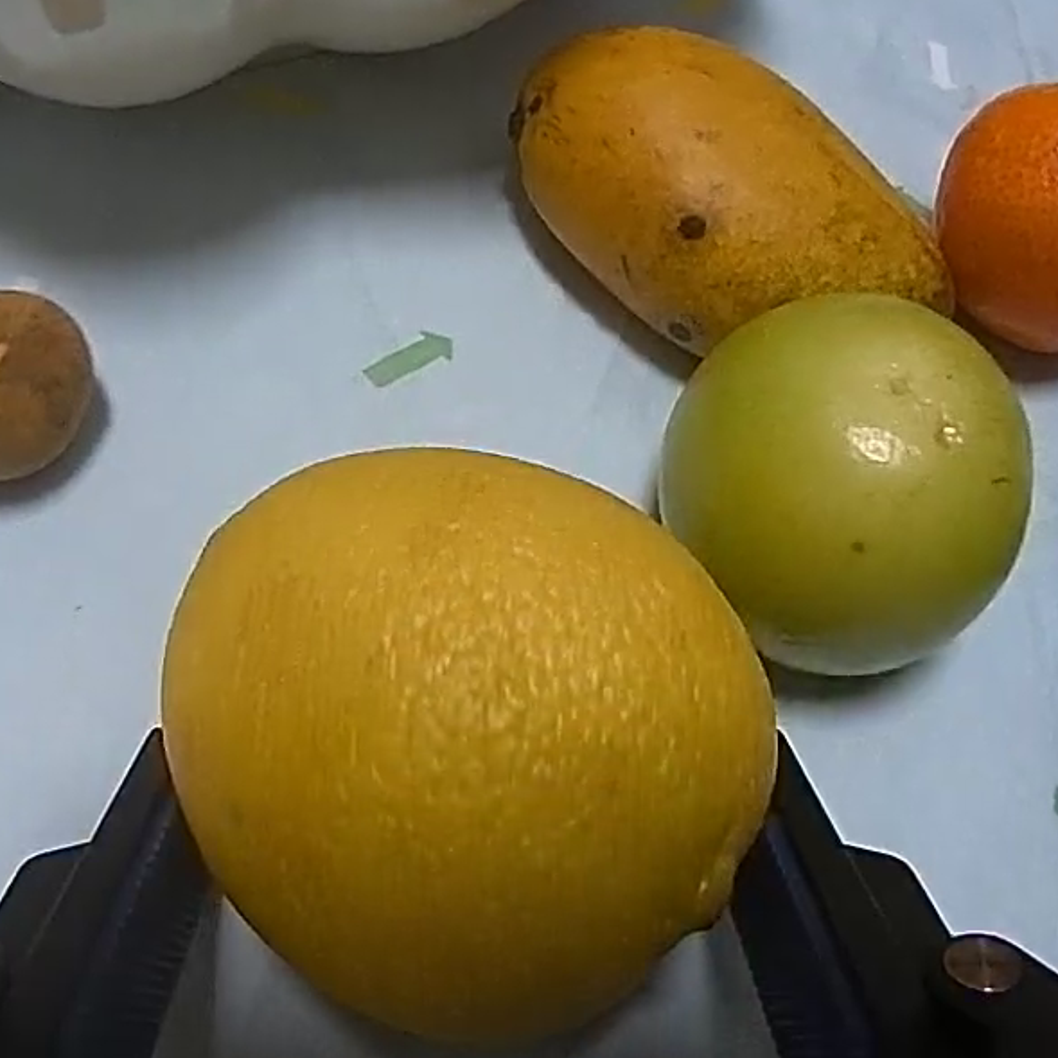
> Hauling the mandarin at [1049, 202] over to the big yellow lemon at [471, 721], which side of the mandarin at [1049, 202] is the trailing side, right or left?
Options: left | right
right
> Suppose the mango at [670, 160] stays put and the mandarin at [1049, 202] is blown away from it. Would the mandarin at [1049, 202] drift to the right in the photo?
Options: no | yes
yes
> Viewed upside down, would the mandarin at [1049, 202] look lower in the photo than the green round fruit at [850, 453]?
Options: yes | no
yes
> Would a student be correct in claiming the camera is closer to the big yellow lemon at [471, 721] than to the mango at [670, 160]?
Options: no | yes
yes
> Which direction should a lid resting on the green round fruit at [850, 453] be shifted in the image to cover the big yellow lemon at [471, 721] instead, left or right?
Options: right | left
left
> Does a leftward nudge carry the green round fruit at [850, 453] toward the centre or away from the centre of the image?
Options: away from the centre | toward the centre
toward the centre
